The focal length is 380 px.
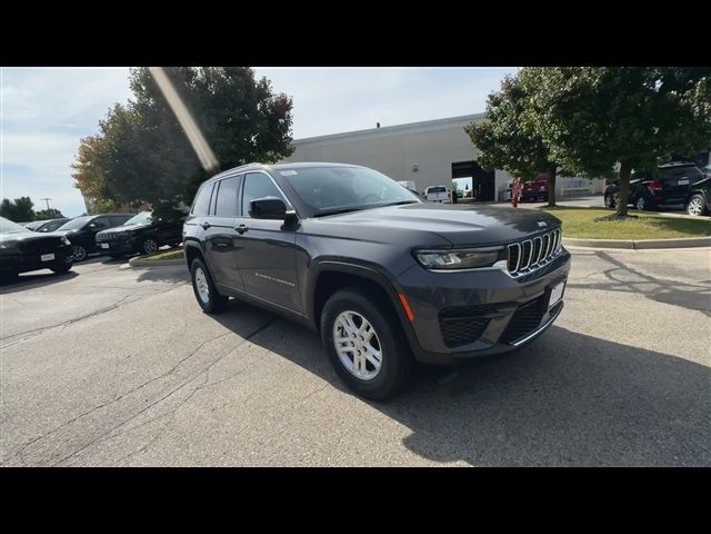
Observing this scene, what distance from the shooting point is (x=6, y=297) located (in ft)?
28.5

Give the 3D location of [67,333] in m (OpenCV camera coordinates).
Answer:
(-4.20, 0.96, 5.48)

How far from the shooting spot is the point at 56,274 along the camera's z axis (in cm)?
1151

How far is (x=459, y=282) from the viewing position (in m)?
2.33

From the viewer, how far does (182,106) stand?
1168 centimetres

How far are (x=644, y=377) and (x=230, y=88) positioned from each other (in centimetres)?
1344

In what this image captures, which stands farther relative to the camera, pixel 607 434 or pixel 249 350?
pixel 249 350

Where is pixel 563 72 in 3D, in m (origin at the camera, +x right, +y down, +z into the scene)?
(5.04, -4.69, 9.10)

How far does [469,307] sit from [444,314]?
6.2 inches

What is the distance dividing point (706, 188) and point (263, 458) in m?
14.2

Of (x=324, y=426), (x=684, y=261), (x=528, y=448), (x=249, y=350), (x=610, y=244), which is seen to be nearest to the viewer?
(x=528, y=448)

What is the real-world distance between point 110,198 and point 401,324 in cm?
1413

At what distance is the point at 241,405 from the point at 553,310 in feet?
8.46

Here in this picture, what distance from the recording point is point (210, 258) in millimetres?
4906

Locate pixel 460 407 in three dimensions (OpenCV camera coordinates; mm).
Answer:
(754, 1009, 2701)

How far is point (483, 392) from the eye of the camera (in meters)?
2.86

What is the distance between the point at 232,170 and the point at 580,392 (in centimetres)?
420

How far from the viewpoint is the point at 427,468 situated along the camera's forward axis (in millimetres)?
2170

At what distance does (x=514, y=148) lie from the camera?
1667 cm

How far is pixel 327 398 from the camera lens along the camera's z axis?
118 inches

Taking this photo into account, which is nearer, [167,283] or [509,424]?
[509,424]

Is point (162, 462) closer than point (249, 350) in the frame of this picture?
Yes

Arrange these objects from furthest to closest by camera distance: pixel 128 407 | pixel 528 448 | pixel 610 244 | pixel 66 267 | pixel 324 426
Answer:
pixel 66 267
pixel 610 244
pixel 128 407
pixel 324 426
pixel 528 448
